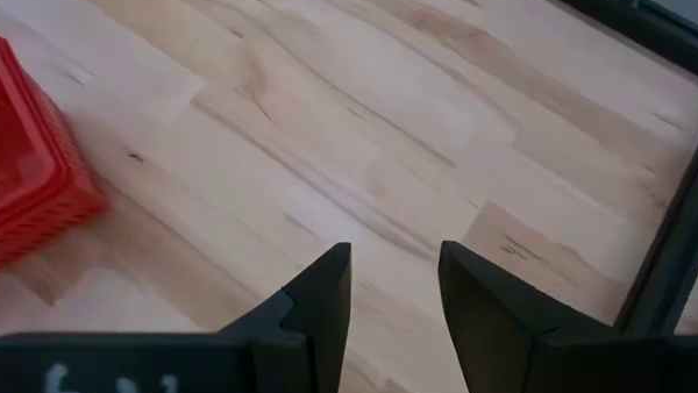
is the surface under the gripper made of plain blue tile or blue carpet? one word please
neither, wood
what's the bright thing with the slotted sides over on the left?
it looks like a red plastic basket, only partly in view.
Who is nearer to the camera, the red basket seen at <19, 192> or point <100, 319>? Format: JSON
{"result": "red basket seen at <19, 192>"}
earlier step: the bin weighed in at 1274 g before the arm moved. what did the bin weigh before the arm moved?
it weighed 1274 g.
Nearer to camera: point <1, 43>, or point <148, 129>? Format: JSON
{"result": "point <1, 43>"}
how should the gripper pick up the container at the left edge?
pinch it gently by the rim and lift it straight up so it doesn't tip.
